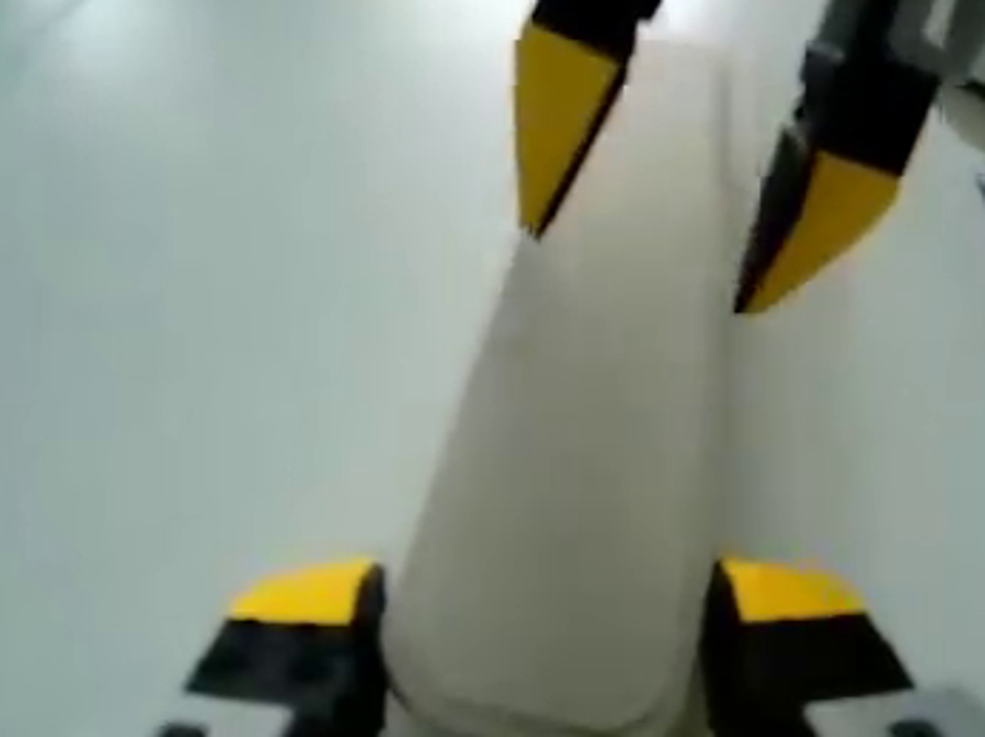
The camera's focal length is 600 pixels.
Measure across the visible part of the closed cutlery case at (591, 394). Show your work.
True size: about 5.2 cm
Endpoints: (470, 373), (717, 416)
Apparent size = sqrt((717 - 470)^2 + (416 - 373)^2) = 251 px
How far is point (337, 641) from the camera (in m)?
0.074
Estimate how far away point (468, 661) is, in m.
0.084
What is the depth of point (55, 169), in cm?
17.8
